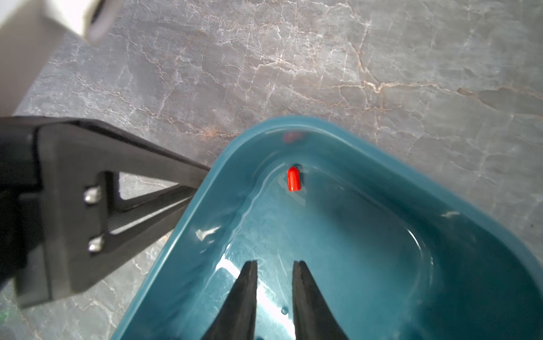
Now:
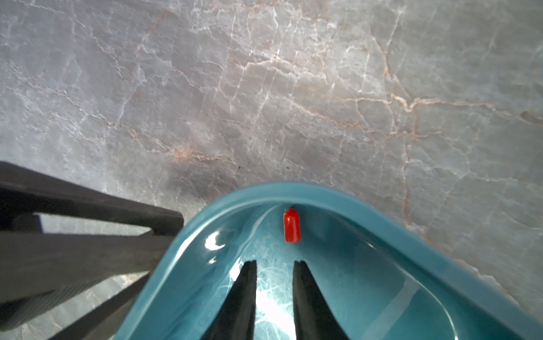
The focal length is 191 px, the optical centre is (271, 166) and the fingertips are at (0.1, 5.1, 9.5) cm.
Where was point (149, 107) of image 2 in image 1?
[184, 100]
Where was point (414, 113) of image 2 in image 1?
[381, 93]
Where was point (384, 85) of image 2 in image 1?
[359, 75]
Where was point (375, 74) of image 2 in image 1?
[351, 67]
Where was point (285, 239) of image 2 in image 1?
[289, 191]
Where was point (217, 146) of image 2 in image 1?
[236, 126]
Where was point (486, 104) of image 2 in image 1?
[432, 84]
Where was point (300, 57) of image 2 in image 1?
[297, 59]
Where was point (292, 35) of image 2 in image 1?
[291, 44]
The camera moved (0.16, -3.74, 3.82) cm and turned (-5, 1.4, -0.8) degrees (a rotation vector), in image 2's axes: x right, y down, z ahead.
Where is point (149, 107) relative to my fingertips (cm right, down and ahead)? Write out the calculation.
Match in image 1: (184, 100)
Lens distortion: small, but non-square pixels can throw off triangulation
Depth by eye ≈ 14.5 cm
Right of the camera ≈ -9.3 cm
Down from the camera ≈ -4.2 cm
From the fingertips = (right, down, depth) - fingertips = (-9.3, -4.2, 14.5) - (0.1, 5.1, 9.5) = (-9.4, -9.3, 5.0) cm
Is that point where the fingertips would close? no
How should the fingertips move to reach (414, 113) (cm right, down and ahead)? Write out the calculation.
Match in image 1: (381, 93)
Lens distortion: small, but non-square pixels can throw off triangulation
Depth by eye ≈ 11.2 cm
Right of the camera ≈ 8.4 cm
Down from the camera ≈ -2.9 cm
From the fingertips = (right, down, depth) - fingertips = (8.4, -2.9, 11.2) - (0.1, 5.1, 9.5) = (8.3, -8.0, 1.7) cm
Is that point where the fingertips would close? no
